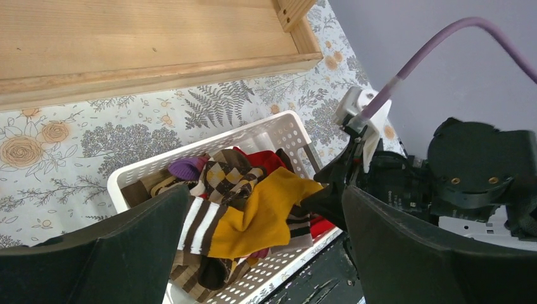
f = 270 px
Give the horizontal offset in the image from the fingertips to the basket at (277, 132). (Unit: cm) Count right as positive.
1.5
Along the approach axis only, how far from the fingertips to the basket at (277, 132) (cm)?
26.6
